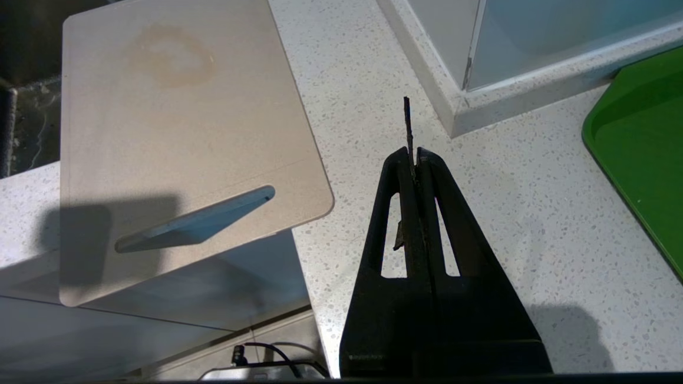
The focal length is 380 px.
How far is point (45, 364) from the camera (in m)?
0.685
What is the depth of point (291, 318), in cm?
112.1
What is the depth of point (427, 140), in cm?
38.5
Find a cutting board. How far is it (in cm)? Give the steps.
Location: (177, 137)
Edge pixels: (61, 165), (296, 85)
Size in pixels = sqrt((296 - 61)^2 + (165 - 85)^2) = 248 px
True size ≈ 24.7 cm
Depth = focal length * true size / size in pixels = 380 * 24.7 / 248 = 37.8 cm
